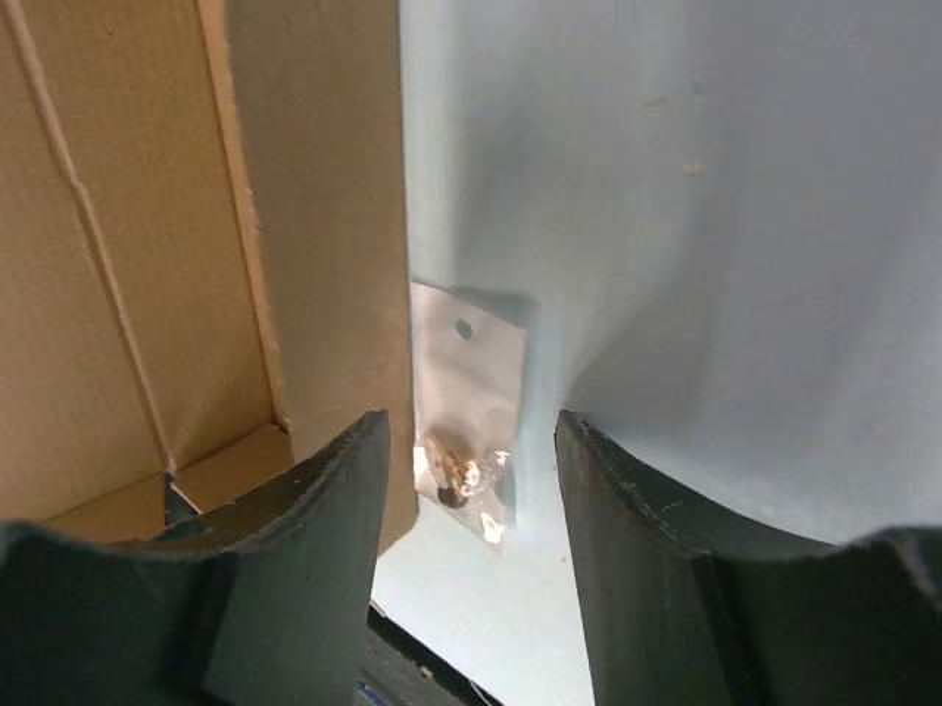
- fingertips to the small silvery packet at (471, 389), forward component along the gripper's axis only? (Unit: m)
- 0.020m ahead.
